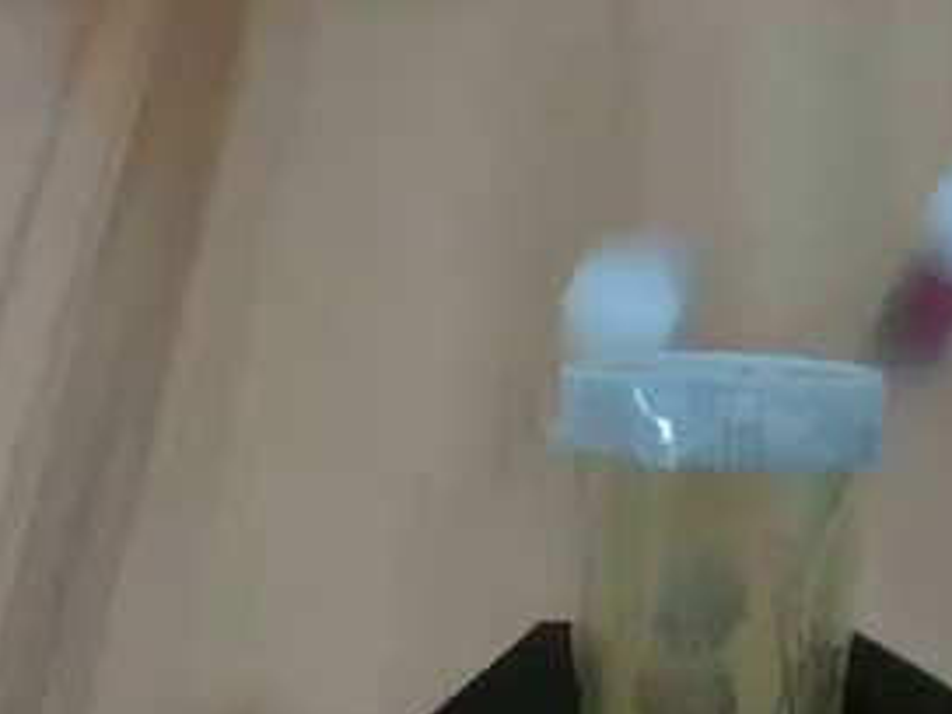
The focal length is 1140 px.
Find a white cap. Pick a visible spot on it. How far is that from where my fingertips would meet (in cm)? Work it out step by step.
Where the fingertips would meet: at (715, 695), depth ≈ 11.0 cm
White cap: at (628, 281), depth ≈ 25.3 cm
Forward = object depth − fingertip depth = 25.3 − 11.0 = 14.3 cm
Right of the fingertips ≈ -0.6 cm
Down from the fingertips ≈ -6.7 cm
Total distance = √(forward² + right² + down²) = √(14.3² + (-0.6)² + (-6.7)²) = 15.8 cm
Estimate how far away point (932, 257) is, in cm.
27.9
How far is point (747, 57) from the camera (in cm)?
35.9
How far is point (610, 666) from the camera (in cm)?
9.1
